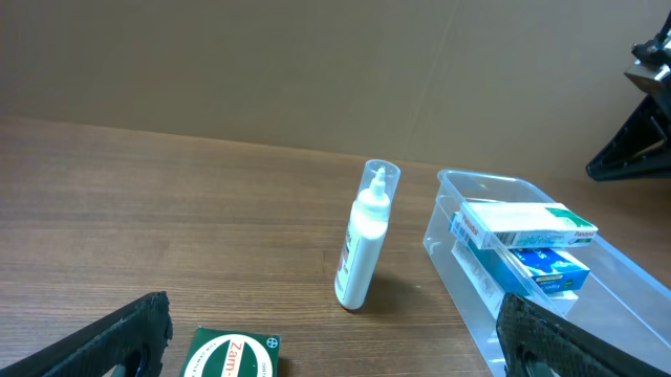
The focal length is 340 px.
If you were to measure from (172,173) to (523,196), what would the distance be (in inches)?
17.80

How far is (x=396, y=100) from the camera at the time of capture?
58.8 centimetres

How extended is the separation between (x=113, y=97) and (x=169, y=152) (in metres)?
0.127

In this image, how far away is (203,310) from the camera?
11.21 inches

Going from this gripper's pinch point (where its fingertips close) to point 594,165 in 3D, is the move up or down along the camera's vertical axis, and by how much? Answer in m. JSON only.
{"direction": "up", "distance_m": 0.055}

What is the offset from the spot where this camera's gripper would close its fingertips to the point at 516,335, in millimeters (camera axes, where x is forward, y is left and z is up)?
(-9, -47, -4)

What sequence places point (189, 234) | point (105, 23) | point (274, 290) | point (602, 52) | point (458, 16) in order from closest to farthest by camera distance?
1. point (274, 290)
2. point (189, 234)
3. point (105, 23)
4. point (458, 16)
5. point (602, 52)

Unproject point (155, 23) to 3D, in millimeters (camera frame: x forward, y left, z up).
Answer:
(475, 255, 234)

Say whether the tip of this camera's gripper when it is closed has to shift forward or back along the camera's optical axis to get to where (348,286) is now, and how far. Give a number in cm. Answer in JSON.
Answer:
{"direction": "forward", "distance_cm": 20.6}

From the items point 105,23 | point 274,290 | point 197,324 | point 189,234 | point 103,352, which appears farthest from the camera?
point 105,23

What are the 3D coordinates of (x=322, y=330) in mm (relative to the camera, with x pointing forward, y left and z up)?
(291, 12, -121)

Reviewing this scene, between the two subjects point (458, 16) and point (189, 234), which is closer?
point (189, 234)

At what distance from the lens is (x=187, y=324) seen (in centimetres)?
27.1

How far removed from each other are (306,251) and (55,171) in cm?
32.4

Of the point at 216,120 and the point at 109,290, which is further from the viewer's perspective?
the point at 216,120

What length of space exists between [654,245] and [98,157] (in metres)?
0.862

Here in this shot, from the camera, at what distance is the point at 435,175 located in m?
0.625

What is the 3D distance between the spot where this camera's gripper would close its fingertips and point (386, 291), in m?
0.265

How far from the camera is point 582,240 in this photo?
0.331 meters

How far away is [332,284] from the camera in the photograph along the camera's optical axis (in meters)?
0.340

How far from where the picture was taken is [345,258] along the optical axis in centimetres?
29.6

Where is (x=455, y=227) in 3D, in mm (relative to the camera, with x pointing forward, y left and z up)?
(356, -125, -40)

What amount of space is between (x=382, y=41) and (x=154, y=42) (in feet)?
1.107

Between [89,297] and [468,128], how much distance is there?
61.2 centimetres

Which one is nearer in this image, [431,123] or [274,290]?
[274,290]

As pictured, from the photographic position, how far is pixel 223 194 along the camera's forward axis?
438mm

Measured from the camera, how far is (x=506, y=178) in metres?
0.409
